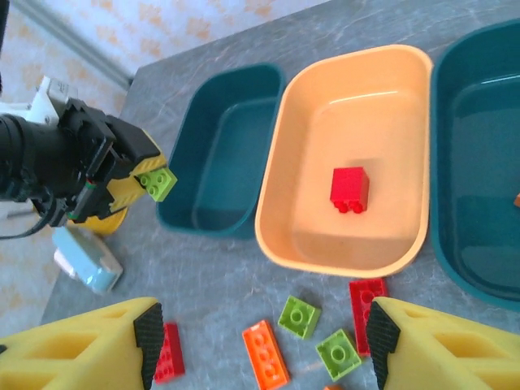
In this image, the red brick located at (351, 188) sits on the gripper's right.
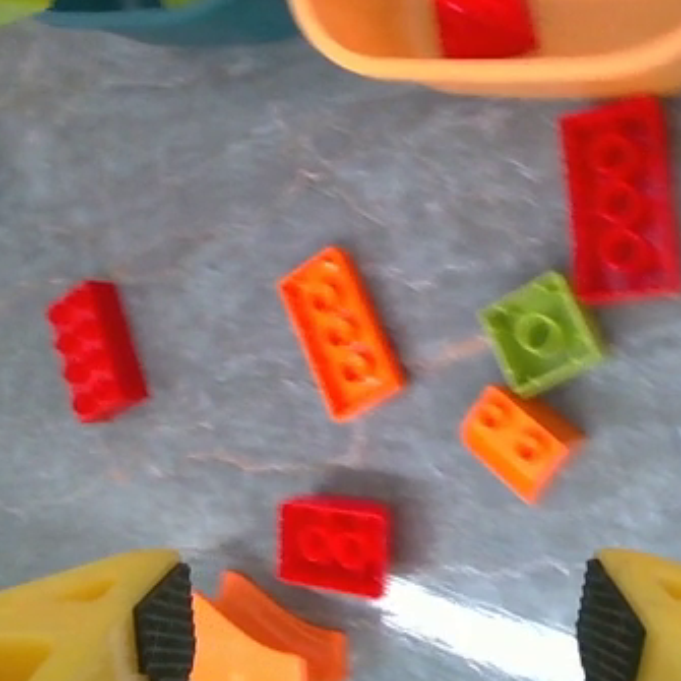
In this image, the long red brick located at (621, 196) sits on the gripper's right.
